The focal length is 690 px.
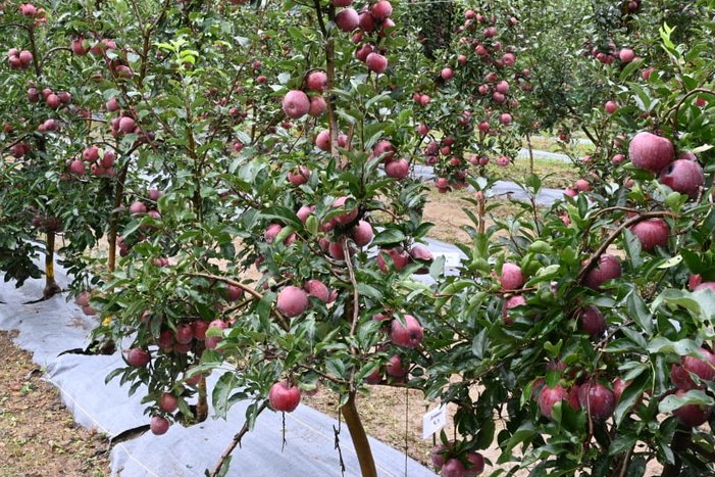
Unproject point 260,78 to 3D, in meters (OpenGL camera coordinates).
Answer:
(-0.48, 0.79, -3.36)

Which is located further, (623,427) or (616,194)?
(616,194)

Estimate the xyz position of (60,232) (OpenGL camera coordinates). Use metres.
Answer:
(-1.70, 0.04, -3.86)

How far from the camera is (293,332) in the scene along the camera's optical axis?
1.49 meters

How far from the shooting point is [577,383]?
1.26 m

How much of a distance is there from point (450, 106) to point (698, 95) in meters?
4.41

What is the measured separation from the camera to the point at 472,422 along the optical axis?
1620 millimetres

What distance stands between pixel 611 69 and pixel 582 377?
2.87m

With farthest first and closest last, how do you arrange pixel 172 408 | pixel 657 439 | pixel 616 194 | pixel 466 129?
pixel 466 129, pixel 172 408, pixel 616 194, pixel 657 439

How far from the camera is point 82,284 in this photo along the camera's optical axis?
3721 millimetres

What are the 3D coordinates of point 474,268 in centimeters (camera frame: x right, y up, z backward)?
(21, -5, -128)

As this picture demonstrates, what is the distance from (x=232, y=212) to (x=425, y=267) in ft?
2.42

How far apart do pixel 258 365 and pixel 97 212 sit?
238 cm

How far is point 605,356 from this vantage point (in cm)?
127

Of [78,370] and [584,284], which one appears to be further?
[78,370]

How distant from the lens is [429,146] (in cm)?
653

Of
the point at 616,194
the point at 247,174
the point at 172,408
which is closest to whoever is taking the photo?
the point at 616,194

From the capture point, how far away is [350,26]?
198 cm

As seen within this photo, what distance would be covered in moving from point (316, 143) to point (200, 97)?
0.51 m

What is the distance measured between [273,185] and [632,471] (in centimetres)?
103

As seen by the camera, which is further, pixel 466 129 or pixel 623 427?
pixel 466 129

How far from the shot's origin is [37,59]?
3880 millimetres

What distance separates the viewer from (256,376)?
1.52m
